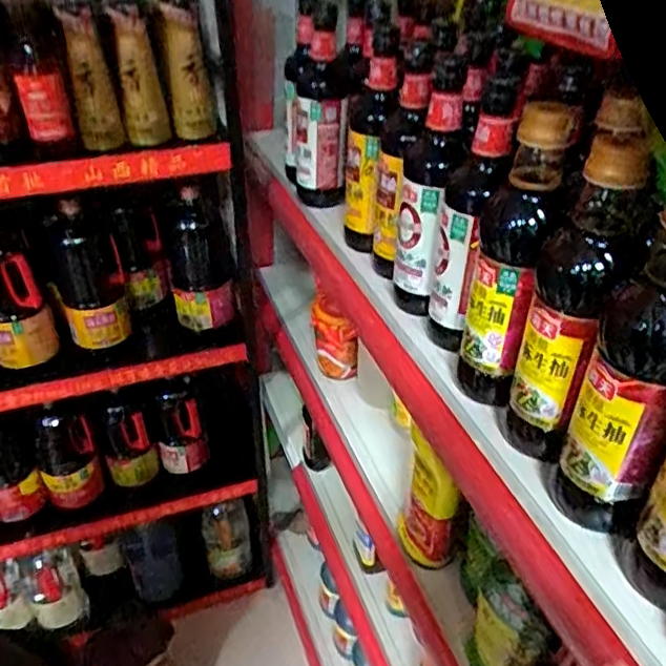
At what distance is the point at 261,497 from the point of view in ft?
5.048

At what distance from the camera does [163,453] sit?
52.42 inches

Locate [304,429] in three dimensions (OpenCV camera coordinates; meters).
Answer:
(-0.060, 0.199, 1.319)

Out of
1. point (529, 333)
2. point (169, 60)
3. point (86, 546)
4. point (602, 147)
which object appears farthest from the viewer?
point (86, 546)

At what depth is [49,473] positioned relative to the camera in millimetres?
1307

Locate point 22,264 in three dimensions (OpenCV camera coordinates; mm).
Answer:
(-534, -118, 1096)

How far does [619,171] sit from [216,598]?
4.988 feet

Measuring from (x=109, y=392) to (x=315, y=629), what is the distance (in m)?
0.707

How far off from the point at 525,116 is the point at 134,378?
0.855 m

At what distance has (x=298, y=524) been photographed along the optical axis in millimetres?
1555

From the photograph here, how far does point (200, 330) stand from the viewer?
121.9 centimetres

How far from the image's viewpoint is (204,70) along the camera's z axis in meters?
1.048

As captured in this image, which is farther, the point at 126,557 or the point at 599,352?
the point at 126,557

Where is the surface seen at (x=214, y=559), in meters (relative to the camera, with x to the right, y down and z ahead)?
(-0.295, 0.566, 1.593)

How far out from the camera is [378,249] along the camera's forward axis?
31.20 inches

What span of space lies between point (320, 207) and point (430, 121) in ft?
1.171

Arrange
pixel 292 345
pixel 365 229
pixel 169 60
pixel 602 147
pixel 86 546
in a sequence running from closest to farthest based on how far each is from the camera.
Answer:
pixel 602 147 → pixel 365 229 → pixel 169 60 → pixel 292 345 → pixel 86 546

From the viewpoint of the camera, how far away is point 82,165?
0.910 meters

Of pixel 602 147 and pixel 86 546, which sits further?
pixel 86 546

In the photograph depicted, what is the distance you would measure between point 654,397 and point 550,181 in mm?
185

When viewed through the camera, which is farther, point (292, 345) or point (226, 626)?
point (226, 626)

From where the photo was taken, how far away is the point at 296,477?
1.352 meters

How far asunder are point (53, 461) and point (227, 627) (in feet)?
2.198
